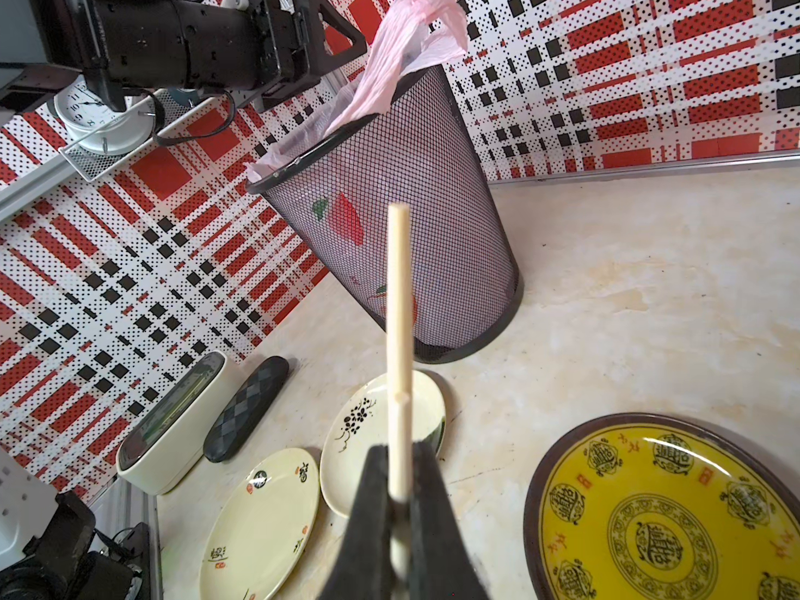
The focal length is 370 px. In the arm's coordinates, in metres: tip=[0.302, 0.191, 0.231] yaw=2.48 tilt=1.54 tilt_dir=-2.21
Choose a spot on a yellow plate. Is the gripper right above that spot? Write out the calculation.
Yellow plate: at (660, 517)
Where the gripper would land: below the image
Gap right in the image ≈ 0.072 m
Gap up in the image ≈ 0.077 m
Image right, in the arm's axes = (cos(yaw), sin(yaw)) = (cos(2.48), sin(2.48)) = (-0.789, 0.614)
Image up, in the arm's axes = (-sin(yaw), cos(yaw)) = (-0.614, -0.789)
Move = gap right × image right + gap up × image up = 0.072 × (-0.789, 0.614) + 0.077 × (-0.614, -0.789) = (-0.104, -0.017) m
Target = tip + move = (0.302, 0.191) + (-0.104, -0.017) = (0.198, 0.174) m
Length of the move = √((-0.104)² + (-0.017)²) = 0.105 m
Lined up (within 0.02 m)? 0.105 ≥ 0.02, so no
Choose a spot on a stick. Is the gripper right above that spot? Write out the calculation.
Stick: at (399, 215)
Where the gripper would land: below the image
Gap right in the image ≈ 0.029 m
Gap up in the image ≈ 0.018 m
Image right, in the arm's axes = (cos(yaw), sin(yaw)) = (cos(2.48), sin(2.48)) = (-0.789, 0.614)
Image up, in the arm's axes = (-sin(yaw), cos(yaw)) = (-0.614, -0.789)
Move = gap right × image right + gap up × image up = 0.029 × (-0.789, 0.614) + 0.018 × (-0.614, -0.789) = (-0.034, 0.004) m
Target = tip + move = (0.302, 0.191) + (-0.034, 0.004) = (0.268, 0.195) m
Length of the move = √((-0.034)² + 0.004²) = 0.034 m
Lined up (within 0.02 m)? 0.034 ≥ 0.02, so no
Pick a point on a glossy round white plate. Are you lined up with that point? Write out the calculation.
Glossy round white plate: at (264, 524)
Where the gripper would land: below the image
Gap right in the image ≈ -0.289 m
Gap up in the image ≈ 0.166 m
Image right, in the arm's axes = (cos(yaw), sin(yaw)) = (cos(2.48), sin(2.48)) = (-0.789, 0.614)
Image up, in the arm's axes = (-sin(yaw), cos(yaw)) = (-0.614, -0.789)
Move = gap right × image right + gap up × image up = -0.289 × (-0.789, 0.614) + 0.166 × (-0.614, -0.789) = (0.126, -0.308) m
Target = tip + move = (0.302, 0.191) + (0.126, -0.308) = (0.428, -0.117) m
Length of the move = √(0.126² + (-0.308)²) = 0.333 m
Lined up (within 0.02 m)? 0.333 ≥ 0.02, so no
